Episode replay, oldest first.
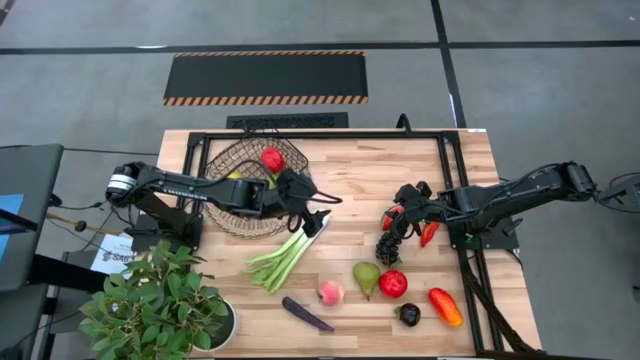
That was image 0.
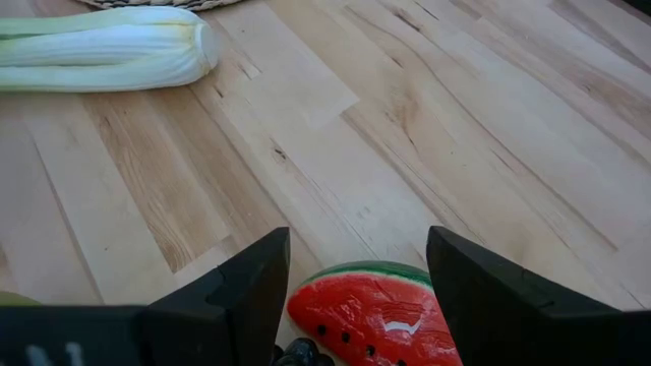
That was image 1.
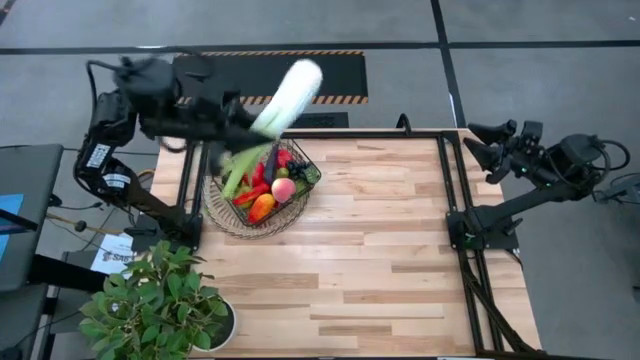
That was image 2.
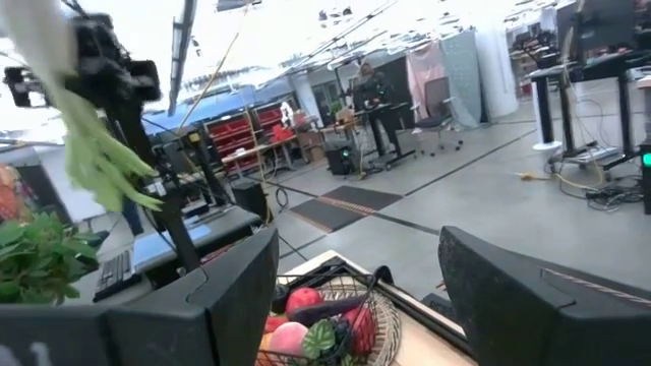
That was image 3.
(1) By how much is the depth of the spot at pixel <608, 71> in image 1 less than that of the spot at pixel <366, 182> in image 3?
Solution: 508.9 centimeters
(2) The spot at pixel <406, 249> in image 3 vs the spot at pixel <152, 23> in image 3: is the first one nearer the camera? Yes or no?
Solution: Yes
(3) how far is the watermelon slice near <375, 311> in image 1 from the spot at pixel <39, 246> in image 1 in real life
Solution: 22.9 centimeters
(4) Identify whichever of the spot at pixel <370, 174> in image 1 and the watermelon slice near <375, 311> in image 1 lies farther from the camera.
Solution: The spot at pixel <370, 174> in image 1
